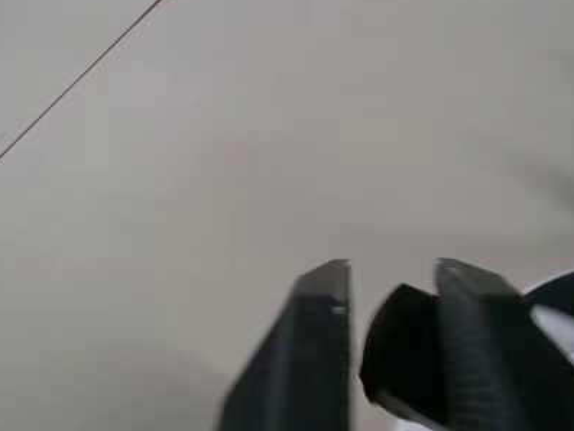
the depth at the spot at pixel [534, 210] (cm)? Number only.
15.0
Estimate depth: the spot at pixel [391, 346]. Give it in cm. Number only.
8.9
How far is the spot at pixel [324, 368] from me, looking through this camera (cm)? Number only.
6.5
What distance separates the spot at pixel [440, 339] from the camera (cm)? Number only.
8.7
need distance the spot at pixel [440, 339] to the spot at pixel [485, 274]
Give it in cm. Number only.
1.3
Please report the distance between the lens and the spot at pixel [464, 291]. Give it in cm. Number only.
8.0
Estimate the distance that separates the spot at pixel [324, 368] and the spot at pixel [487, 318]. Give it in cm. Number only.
2.3
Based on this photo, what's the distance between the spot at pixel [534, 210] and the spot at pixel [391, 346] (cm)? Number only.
8.2
